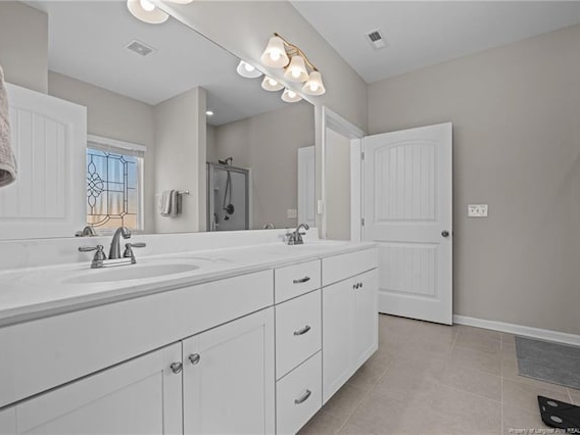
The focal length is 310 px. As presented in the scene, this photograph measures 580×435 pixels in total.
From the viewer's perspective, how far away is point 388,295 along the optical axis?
3.20 metres

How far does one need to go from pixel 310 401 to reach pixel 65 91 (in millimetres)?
1618

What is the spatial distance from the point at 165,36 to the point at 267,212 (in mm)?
1109

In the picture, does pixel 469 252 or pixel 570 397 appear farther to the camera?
pixel 469 252

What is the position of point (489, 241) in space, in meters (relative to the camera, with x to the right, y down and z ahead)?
(1.84, 0.22, 2.83)

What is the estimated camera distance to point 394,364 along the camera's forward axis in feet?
6.94

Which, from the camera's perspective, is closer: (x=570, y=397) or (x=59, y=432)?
(x=59, y=432)

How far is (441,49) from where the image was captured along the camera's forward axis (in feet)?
9.37

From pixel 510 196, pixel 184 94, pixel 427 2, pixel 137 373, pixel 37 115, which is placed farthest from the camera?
pixel 510 196

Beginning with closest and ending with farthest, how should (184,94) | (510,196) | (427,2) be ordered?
1. (184,94)
2. (427,2)
3. (510,196)

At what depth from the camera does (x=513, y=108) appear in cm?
272

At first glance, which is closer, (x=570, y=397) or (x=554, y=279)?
(x=570, y=397)

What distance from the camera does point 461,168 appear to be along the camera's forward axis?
2.96m

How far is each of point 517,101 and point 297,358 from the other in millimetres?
2893

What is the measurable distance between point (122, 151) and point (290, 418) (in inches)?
51.7

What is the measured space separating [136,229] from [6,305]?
2.53 feet

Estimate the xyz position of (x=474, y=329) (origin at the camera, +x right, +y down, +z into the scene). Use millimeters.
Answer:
(1681, 1020, 2806)

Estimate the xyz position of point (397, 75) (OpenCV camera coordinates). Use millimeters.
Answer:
(1154, -1524, 3301)

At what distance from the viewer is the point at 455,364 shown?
2.12 metres

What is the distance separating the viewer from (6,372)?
1.88 ft

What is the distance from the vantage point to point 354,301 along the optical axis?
5.88 feet

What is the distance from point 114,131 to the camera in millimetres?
1287

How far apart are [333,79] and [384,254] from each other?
1799mm
